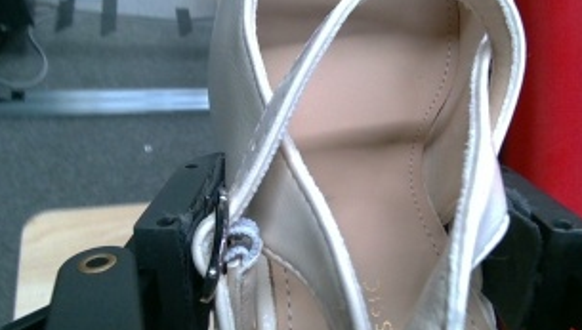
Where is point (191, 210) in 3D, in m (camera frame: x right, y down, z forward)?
(-0.019, 0.009, 0.079)

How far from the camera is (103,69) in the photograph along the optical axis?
134.2 centimetres

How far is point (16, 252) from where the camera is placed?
39.66 inches

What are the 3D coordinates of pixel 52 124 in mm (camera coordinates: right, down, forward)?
(-682, -114, 1201)

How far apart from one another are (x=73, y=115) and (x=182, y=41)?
0.461 meters

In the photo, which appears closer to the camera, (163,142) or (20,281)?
(20,281)

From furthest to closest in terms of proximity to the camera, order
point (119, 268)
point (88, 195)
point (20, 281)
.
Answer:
point (88, 195) > point (20, 281) > point (119, 268)

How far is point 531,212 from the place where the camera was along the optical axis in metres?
0.078

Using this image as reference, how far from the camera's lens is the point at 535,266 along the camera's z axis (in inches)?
2.93

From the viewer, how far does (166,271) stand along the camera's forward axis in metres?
0.073

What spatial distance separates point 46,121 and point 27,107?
70 mm

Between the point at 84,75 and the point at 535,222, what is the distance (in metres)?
1.446

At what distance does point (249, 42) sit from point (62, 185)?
1194mm

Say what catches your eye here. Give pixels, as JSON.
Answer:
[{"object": "white slingback shoe", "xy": [363, 187]}]

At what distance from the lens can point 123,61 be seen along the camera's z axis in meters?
1.375

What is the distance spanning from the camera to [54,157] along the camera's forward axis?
1153mm

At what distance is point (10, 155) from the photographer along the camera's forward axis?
44.38 inches

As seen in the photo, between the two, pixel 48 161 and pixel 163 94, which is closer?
pixel 48 161
